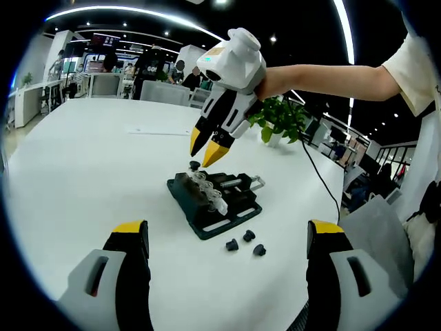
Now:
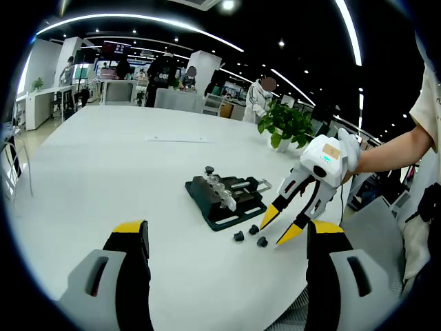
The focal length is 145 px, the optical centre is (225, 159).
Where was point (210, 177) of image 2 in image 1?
[195, 174]
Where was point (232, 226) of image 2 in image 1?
[223, 233]
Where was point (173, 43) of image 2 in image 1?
[163, 37]
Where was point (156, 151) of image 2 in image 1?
[137, 145]
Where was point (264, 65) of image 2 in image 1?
hidden
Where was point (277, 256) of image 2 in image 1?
[276, 265]
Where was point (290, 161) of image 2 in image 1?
[281, 157]
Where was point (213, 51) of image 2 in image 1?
[203, 45]
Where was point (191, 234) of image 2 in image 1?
[175, 244]
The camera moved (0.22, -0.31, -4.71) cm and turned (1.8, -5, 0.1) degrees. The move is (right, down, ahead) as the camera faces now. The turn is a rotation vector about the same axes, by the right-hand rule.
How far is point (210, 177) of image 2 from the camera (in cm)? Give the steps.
In image 1: (195, 174)
Lens distortion: small
Corrected for the turn = (195, 174) rotated by (-1.8, 5, -0.1) degrees = (208, 178)
Shift in x = 208 − 210 = -2 px, too small to triangulate
Depth ≈ 29.3 cm
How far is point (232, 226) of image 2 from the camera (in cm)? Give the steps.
In image 1: (223, 233)
Lens distortion: too large to triangulate
Depth ≈ 25.9 cm
